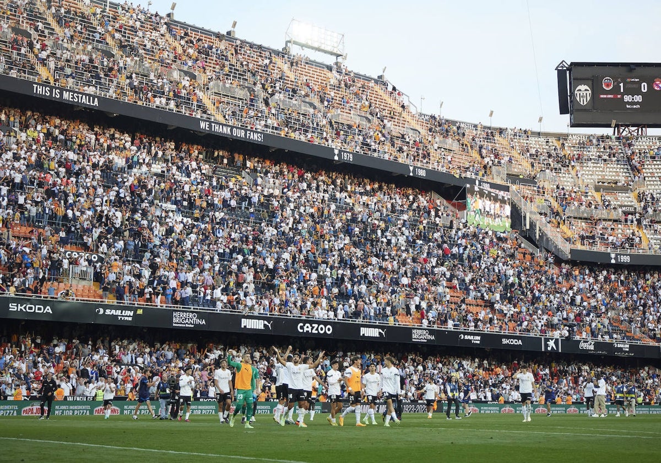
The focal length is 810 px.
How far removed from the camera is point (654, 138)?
69125 mm

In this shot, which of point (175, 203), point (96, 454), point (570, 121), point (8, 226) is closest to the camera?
point (96, 454)

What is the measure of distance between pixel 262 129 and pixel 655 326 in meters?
29.4

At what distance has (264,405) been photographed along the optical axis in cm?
3538

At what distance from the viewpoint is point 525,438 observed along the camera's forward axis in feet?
63.4

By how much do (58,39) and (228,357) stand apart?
25770 mm

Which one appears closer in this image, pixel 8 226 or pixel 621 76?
pixel 8 226

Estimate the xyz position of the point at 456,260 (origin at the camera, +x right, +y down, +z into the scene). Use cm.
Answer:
(808, 188, 5188)

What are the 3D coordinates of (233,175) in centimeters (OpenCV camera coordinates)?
(-568, -327, 4744)

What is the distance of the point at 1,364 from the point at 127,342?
6.50 m

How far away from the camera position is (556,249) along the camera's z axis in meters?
57.8

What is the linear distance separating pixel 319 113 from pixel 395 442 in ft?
127

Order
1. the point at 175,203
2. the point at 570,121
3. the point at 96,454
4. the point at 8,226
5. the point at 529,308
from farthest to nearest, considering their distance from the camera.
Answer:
the point at 570,121 > the point at 529,308 > the point at 175,203 > the point at 8,226 > the point at 96,454

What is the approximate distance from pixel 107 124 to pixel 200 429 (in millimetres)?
26559

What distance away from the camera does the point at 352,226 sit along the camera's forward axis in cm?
4884

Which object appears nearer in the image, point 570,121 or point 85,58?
point 85,58

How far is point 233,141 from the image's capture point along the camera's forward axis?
48375 millimetres

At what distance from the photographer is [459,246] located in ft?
174

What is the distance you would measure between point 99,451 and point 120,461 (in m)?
1.80

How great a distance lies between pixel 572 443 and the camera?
17797 millimetres

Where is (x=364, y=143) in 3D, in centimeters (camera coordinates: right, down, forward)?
(226, -590, 5416)

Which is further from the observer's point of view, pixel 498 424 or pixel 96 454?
pixel 498 424

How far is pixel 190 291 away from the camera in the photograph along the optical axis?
122ft
